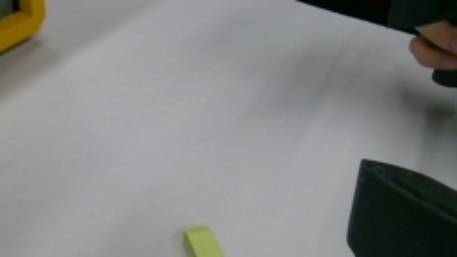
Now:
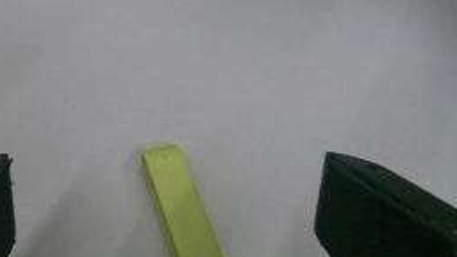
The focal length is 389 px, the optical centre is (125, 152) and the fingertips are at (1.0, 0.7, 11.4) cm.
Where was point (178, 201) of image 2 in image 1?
out of view
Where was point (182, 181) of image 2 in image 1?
[213, 248]
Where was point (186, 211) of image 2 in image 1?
out of view
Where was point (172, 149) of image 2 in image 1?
[204, 229]
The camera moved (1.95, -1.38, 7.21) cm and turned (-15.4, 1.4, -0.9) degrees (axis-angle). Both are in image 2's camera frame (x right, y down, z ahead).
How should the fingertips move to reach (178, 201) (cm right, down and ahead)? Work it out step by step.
Match in image 1: out of view, so can't triangulate
Estimated depth ≈ 12.2 cm
Right of the camera = (x − centre x) × depth / focal length = (178 − 125) × 12.2 / 389 = 1.7 cm
Down from the camera = (y − centre y) × depth / focal length = (201 − 152) × 12.2 / 389 = 1.5 cm
Offset = (right, down, depth) − fingertips = (1.7, 1.5, 12.2) − (1.0, 0.7, 11.4) = (0.7, 0.8, 0.8) cm
Between the fingers? maybe
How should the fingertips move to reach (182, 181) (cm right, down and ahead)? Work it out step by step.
Match in image 1: (213, 248)
Lens distortion: small
Corrected for the turn = (213, 248) rotated by (15.4, -1.4, 0.9) degrees = (200, 143)
Shift in y = 143 − 181 = -38 px
Pixels from centre = 143 − 152 = -9 px
Depth = (focal length × move down − pixels from centre × move ahead) / shift = (389 × (-1.38) − (-9) × 7.21) / (-38) = (-536.82 − (-64.89)) / (-38) = -471.93 / (-38) = 12.4 cm
Right of the camera = (x − centre x) × depth / focal length = (182 − 125) × 12.4 / 389 = 1.8 cm
Down from the camera = (y − centre y) × depth / focal length = (181 − 152) × 12.4 / 389 = 0.9 cm
Offset = (right, down, depth) − fingertips = (1.8, 0.9, 12.4) − (1.0, 0.7, 11.4) = (0.8, 0.2, 1.0) cm
Between the fingers? maybe
